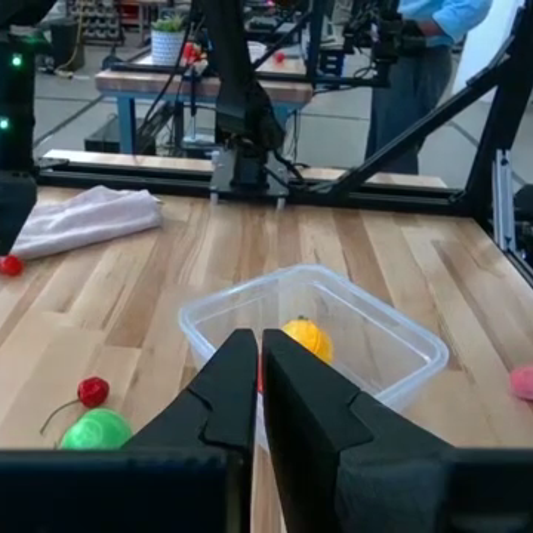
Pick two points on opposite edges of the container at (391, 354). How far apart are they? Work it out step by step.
Physical size ≈ 21.0 cm
Edges: (194, 301), (447, 358)
Size in the image = √((447 − 194)² + (358 − 301)²) = 259 px
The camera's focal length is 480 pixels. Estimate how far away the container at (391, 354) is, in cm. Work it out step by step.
Distance = focal length × physical size / size in the image = 480 × 21.0 / 259 = 38.9 cm
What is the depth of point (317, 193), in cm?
77.3
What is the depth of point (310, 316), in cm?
49.5
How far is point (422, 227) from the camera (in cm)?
72.8
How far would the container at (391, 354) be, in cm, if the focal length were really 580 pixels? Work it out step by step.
Distance = focal length × physical size / size in the image = 580 × 21.0 / 259 = 47.0 cm
